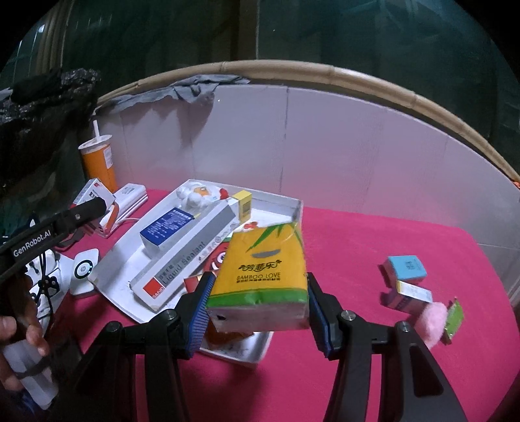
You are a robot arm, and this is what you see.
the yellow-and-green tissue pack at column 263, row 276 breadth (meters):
0.05
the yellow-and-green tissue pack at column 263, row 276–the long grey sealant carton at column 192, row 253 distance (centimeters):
17
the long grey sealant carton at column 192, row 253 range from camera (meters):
0.24
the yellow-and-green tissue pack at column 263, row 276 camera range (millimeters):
95
